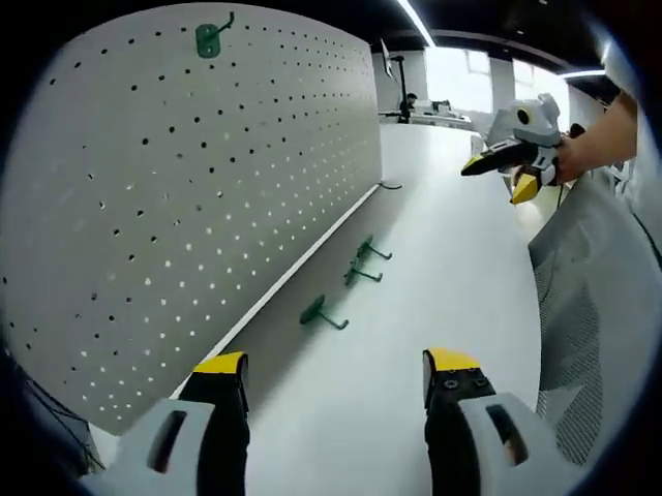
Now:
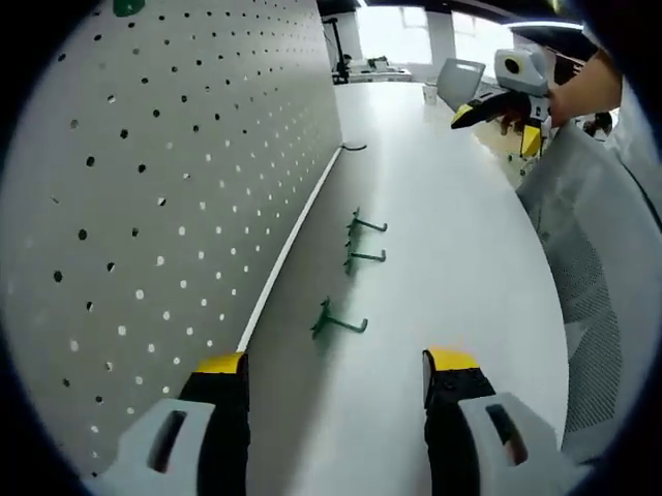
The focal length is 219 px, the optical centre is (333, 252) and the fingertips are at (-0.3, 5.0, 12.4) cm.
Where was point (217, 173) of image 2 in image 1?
[246, 194]
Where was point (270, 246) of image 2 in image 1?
[280, 260]
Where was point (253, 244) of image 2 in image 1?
[264, 256]
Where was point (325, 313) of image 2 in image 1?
[317, 306]
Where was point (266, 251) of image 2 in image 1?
[274, 265]
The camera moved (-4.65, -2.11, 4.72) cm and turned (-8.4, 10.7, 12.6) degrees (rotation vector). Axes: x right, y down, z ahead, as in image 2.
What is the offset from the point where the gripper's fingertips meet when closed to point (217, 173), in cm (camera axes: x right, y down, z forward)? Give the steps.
Same point in image 1: (246, 194)
Lens distortion: too large to triangulate
Estimated depth ≈ 14.5 cm
Right of the camera ≈ -9.0 cm
Down from the camera ≈ -6.2 cm
Offset = (right, down, depth) − fingertips = (-9.0, -6.2, 14.5) − (-0.3, 5.0, 12.4) = (-8.7, -11.2, 2.1) cm
Between the fingers? no
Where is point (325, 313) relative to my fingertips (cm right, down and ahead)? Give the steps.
Same point in image 1: (317, 306)
Lens distortion: small
Without the rotation = (317, 306) rotated by (8.4, -10.7, -12.6) degrees = (285, 281)
Parallax in x = 285 − 325 = -40 px
Pixels from centre = 285 − 333 = -48 px
Depth = (focal length × move right − pixels from centre × move ahead) / parallax = (219 × (-4.65) − (-48) × 4.72) / (-40) = (-1018.35 − (-226.56)) / (-40) = -791.79 / (-40) = 19.8 cm
Right of the camera = (x − centre x) × depth / focal length = (325 − 333) × 19.8 / 219 = -0.7 cm
Down from the camera = (y − centre y) × depth / focal length = (313 − 252) × 19.8 / 219 = 5.5 cm
Offset = (right, down, depth) − fingertips = (-0.7, 5.5, 19.8) − (-0.3, 5.0, 12.4) = (-0.4, 0.5, 7.4) cm
Between the fingers? no
